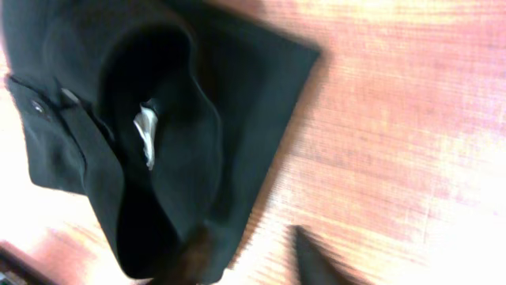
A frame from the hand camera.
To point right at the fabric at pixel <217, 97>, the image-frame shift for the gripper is up.
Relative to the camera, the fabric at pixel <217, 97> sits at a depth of 6.3 inches.
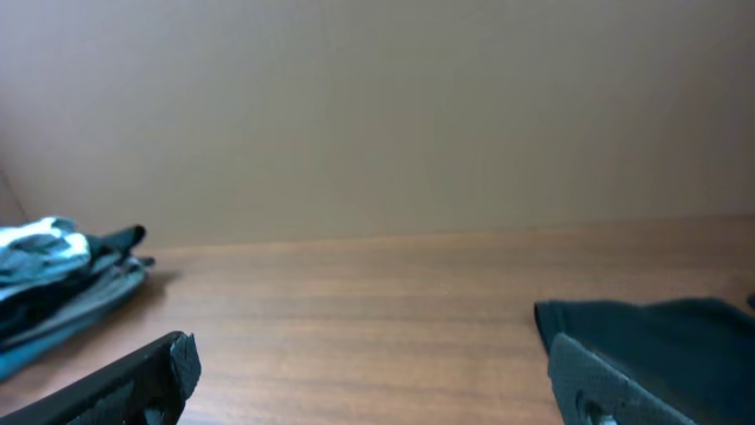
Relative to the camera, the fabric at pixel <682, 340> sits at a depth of 13.5 inches.
